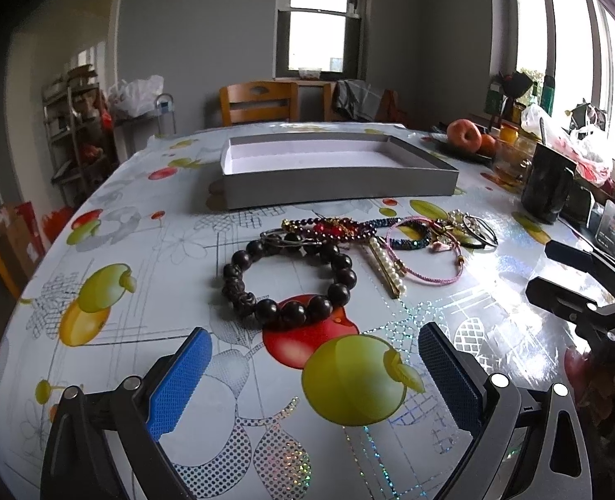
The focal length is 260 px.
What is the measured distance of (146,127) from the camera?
43.12 inches

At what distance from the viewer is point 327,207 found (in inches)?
10.03

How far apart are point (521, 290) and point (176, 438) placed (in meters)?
0.260

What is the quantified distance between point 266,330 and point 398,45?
1.718m

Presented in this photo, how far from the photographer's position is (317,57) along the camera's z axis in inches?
47.53

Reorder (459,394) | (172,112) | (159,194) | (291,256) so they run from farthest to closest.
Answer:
1. (172,112)
2. (159,194)
3. (291,256)
4. (459,394)

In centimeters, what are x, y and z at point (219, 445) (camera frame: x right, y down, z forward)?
(-3.9, 8.5, 8.2)

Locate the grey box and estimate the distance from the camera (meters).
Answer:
[339,184], 0.253 meters

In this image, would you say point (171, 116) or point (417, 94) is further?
point (417, 94)

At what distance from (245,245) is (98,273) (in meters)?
0.138

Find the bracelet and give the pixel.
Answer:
[288,279]

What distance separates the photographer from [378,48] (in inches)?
44.26

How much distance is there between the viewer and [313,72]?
1170 mm

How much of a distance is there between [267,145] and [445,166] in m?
0.274

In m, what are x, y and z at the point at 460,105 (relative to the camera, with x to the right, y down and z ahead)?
(0.770, -0.742, 0.972)

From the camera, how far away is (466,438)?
0.079m

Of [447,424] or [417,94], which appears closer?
[447,424]

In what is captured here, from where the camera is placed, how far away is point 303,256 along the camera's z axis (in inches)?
7.46

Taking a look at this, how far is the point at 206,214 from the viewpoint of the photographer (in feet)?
0.787
